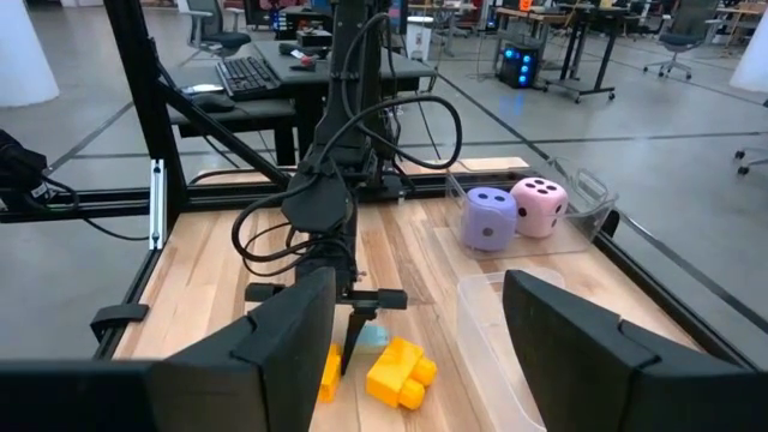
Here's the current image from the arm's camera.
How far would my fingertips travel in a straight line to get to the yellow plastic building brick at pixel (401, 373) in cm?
33.8

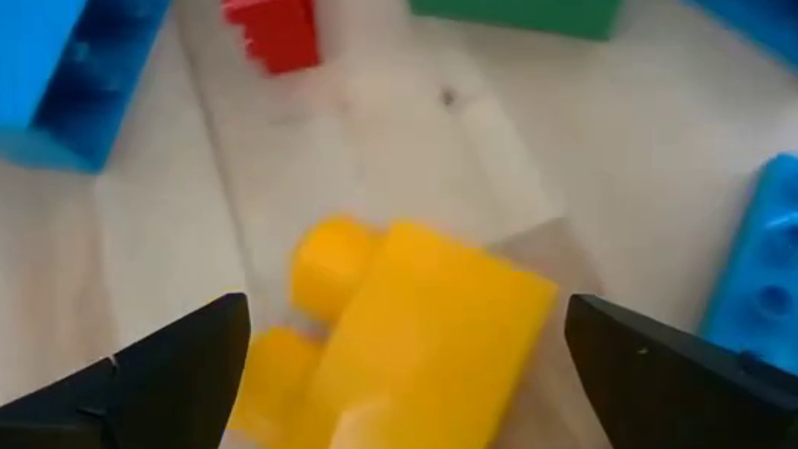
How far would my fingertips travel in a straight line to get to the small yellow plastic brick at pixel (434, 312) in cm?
0.5

